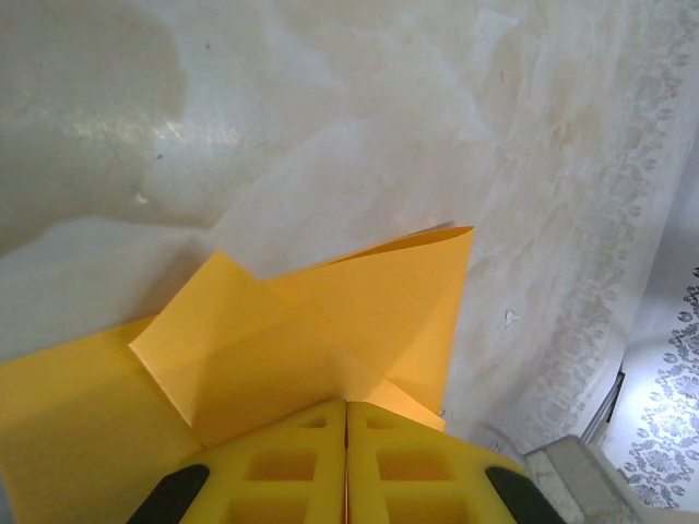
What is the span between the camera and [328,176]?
7.3 centimetres

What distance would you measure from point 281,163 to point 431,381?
0.267 ft

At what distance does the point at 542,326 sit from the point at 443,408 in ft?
0.29

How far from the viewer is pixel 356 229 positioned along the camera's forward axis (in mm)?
83

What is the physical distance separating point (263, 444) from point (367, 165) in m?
0.05

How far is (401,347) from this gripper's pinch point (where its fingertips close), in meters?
0.02

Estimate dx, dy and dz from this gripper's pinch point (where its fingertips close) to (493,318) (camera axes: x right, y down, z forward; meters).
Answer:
(0.052, -0.016, 0.057)

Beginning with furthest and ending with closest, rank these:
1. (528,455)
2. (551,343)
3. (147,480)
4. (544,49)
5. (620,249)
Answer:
(620,249), (551,343), (528,455), (544,49), (147,480)

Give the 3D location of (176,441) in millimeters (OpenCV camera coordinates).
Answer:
(-25, 27, 65)

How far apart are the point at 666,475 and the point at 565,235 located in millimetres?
599

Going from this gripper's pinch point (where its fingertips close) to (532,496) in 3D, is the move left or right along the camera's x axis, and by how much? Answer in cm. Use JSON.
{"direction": "right", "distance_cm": 2.5}

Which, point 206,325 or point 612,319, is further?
point 612,319

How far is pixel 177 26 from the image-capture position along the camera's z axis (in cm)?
4.9

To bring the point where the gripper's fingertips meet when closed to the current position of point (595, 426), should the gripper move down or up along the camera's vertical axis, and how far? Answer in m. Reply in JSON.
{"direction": "down", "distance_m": 0.160}

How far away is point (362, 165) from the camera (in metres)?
0.08

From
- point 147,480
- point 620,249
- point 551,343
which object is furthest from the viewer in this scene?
point 620,249

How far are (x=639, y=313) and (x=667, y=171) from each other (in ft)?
0.87

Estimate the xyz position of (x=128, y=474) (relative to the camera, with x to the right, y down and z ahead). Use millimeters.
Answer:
(-30, 30, 60)

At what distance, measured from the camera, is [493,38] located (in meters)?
0.10

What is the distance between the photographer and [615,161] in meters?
0.22

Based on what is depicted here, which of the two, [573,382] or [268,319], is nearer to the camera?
[268,319]

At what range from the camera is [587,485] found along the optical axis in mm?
145

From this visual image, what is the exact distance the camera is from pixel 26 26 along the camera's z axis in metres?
0.04

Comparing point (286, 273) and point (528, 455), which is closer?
point (286, 273)

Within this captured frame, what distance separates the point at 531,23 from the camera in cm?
11.2

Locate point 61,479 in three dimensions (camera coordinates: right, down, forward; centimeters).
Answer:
(-3.6, 2.7, 5.4)

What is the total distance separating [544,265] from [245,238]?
15.1cm
